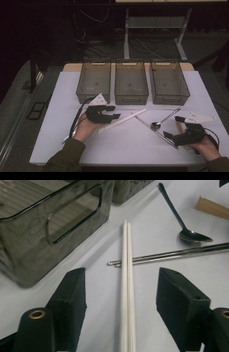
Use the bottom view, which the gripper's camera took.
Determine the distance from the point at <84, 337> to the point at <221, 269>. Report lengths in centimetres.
Approximately 17.9 centimetres

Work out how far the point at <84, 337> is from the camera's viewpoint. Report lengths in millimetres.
Approximately 148 millimetres

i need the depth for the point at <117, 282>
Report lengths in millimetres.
Approximately 189 millimetres

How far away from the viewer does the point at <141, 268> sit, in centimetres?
Approximately 20.7 centimetres

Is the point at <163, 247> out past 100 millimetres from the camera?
Yep

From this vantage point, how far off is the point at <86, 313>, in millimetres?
Approximately 162 millimetres

